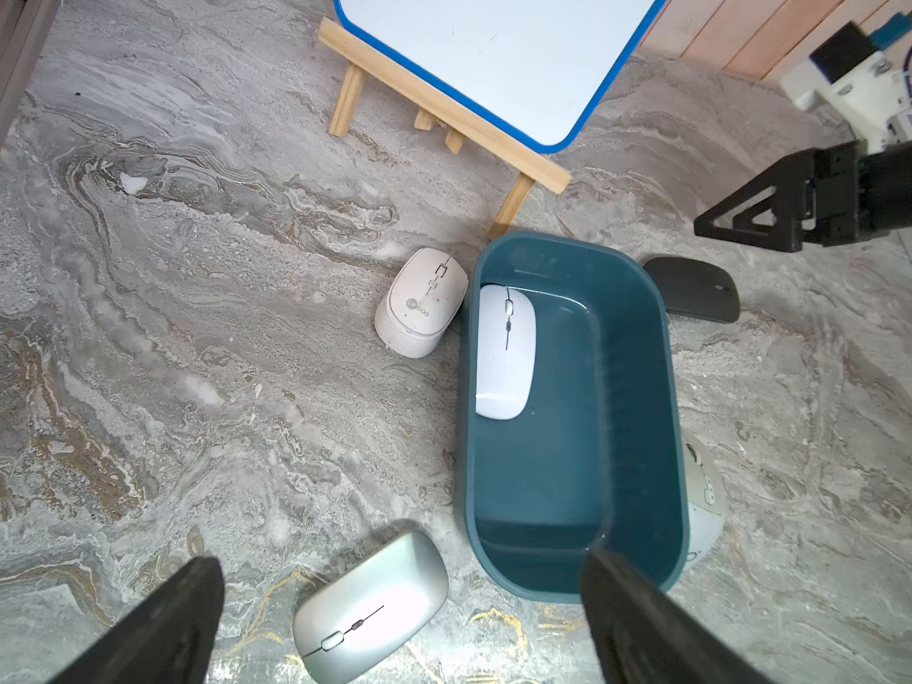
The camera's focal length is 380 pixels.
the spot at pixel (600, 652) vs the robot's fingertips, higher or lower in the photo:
lower
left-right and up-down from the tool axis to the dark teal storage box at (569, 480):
right 14 cm and down 15 cm
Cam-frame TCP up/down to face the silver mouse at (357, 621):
down
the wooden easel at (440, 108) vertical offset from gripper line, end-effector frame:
up 11 cm
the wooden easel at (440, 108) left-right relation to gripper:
right
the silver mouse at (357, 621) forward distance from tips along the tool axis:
9 cm
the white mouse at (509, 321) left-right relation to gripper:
right
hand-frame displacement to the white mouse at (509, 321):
right 8 cm, down 4 cm and forward 22 cm
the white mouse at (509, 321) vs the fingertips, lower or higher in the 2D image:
higher
